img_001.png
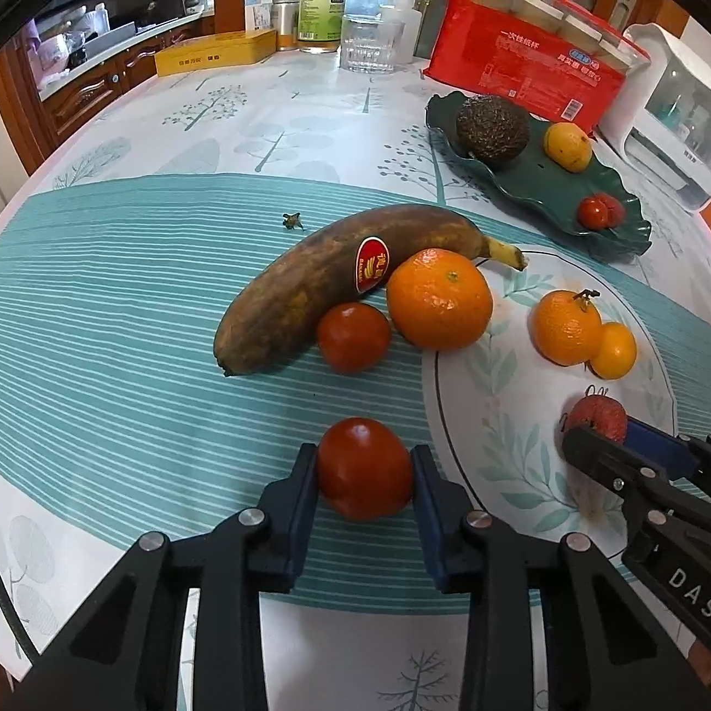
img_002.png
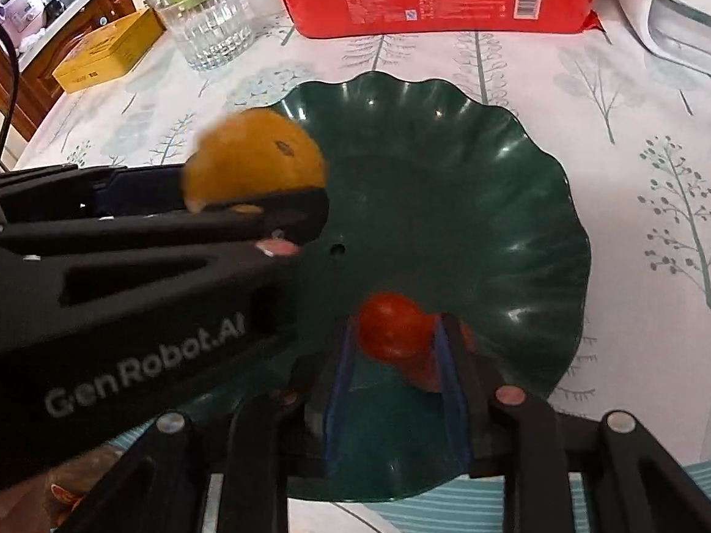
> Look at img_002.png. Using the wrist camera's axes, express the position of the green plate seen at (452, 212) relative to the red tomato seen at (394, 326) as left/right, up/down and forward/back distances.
3.1cm to the right / 3.7cm up / 9.0cm forward.
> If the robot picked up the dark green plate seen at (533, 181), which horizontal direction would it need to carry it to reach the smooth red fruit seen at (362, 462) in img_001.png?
Left.
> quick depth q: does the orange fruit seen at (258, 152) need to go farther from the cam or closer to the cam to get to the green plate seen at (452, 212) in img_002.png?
Farther.
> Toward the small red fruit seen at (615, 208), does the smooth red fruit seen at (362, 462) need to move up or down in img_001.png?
Up.
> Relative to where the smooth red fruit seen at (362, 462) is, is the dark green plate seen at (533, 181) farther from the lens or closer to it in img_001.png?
Farther.
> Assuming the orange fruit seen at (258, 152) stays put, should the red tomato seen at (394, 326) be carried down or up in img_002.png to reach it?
Up.
